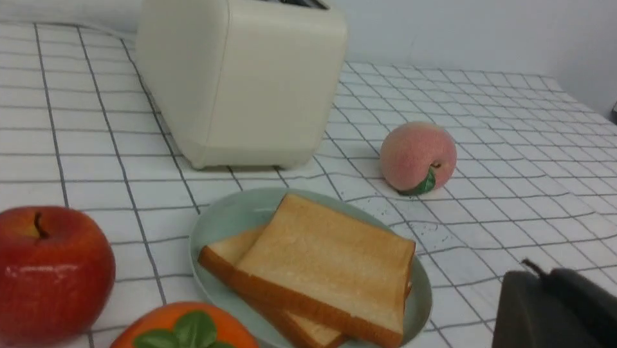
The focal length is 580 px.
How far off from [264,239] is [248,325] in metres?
0.062

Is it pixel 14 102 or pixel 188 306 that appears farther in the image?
pixel 14 102

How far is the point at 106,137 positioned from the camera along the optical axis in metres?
0.528

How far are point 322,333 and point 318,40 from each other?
23.2cm

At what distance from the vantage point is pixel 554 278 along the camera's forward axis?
109mm

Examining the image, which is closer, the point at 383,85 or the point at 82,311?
the point at 82,311

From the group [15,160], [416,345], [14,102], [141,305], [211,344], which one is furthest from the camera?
[14,102]

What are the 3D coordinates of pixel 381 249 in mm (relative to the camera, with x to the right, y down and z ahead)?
(55, 57, 437)

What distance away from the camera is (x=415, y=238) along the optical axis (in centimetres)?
53.5

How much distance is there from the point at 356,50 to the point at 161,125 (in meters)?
0.449

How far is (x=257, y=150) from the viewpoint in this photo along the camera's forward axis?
517 mm

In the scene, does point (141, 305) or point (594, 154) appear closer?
point (141, 305)

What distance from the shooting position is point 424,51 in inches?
39.03

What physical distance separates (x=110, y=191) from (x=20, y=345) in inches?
7.00

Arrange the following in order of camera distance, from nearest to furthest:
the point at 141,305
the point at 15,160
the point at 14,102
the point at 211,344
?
1. the point at 211,344
2. the point at 141,305
3. the point at 15,160
4. the point at 14,102

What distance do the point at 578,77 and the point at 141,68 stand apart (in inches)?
36.92

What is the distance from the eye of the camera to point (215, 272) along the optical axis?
40.5 centimetres

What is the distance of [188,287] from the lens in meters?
0.398

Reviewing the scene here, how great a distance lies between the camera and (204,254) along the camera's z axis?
1.337 ft

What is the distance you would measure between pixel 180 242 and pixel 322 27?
202 millimetres

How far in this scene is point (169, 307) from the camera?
0.306m

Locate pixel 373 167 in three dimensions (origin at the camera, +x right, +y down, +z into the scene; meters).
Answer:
(0.071, -0.007, 0.634)

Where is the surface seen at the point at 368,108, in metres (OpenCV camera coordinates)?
(0.082, -0.088, 0.780)
